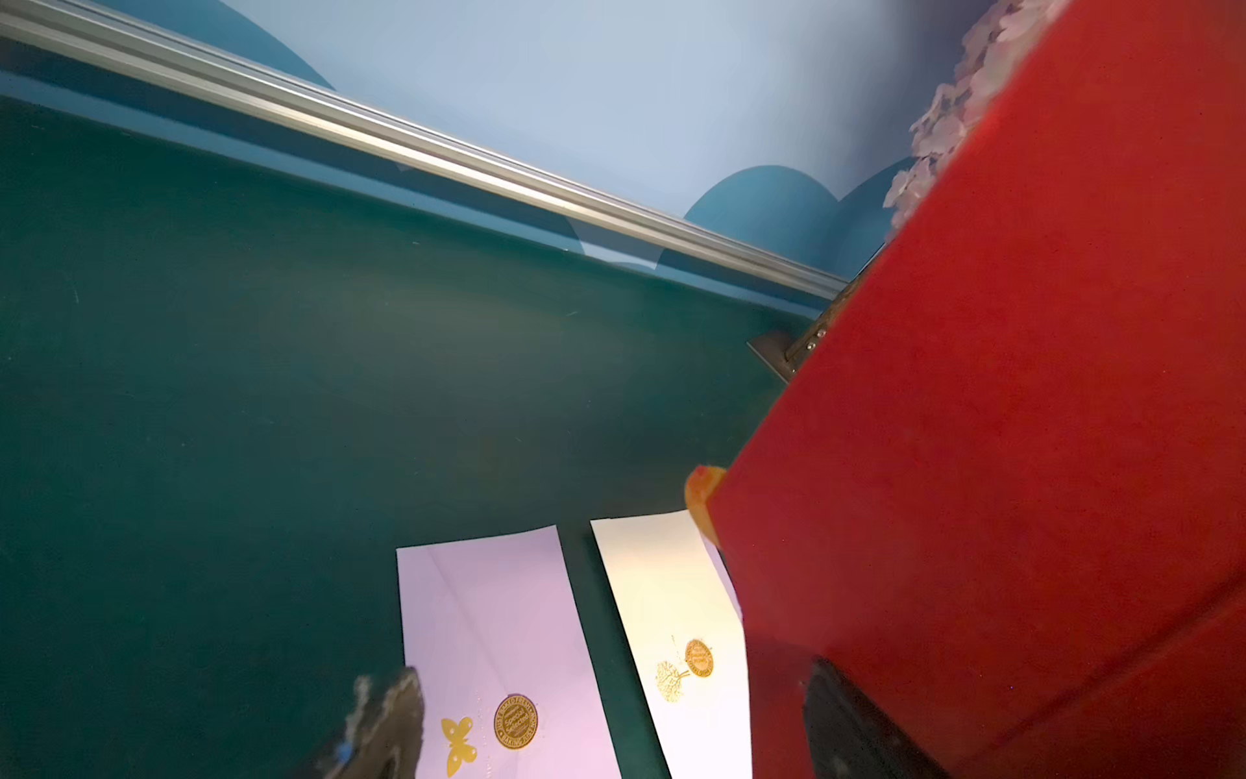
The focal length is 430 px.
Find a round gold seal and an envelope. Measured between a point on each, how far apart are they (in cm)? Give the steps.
Round gold seal: pixel (516, 709), depth ≈ 25.1 cm
Envelope: pixel (495, 647), depth ≈ 26.5 cm
Difference across the image ≈ 3.1 cm
Depth difference = 26.5 - 25.1 = 1.4 cm
Distance = √(difference across the image² + depth difference²) = √(3.1² + 1.4²) = 3.4 cm
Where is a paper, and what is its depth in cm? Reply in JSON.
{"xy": [681, 620], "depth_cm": 32.8}
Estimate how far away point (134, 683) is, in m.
0.194
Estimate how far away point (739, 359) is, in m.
0.597
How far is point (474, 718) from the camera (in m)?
0.240
